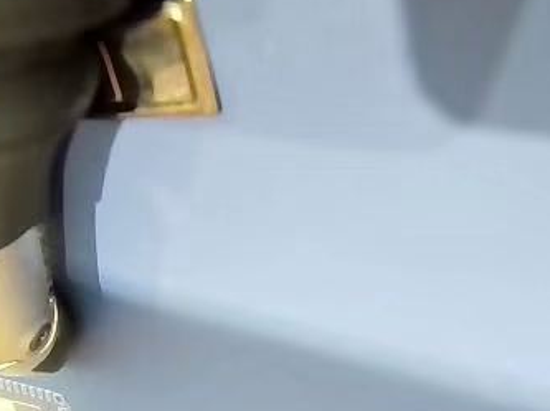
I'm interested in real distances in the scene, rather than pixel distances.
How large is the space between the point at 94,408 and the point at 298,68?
0.084 metres

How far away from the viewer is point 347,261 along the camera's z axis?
0.082 meters

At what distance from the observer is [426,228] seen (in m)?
0.078

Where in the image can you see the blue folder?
[405,309]

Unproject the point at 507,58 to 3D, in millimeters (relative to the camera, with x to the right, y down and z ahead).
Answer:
(27, -17, 68)

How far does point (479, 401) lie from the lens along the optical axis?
3.44 inches

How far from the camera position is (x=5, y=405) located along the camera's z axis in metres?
0.117

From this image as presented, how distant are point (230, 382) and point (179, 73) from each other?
0.056m

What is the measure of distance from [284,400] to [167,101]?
0.056 meters

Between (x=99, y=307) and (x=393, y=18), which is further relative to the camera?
(x=99, y=307)

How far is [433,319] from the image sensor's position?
3.27 inches

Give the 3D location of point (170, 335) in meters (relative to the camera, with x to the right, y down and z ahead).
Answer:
(-0.019, 0.024, 0.095)

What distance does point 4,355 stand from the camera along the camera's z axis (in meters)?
0.094

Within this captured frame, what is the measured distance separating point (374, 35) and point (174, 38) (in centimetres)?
2.7

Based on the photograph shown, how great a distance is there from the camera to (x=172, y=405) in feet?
0.339

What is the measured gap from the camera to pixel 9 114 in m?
0.068
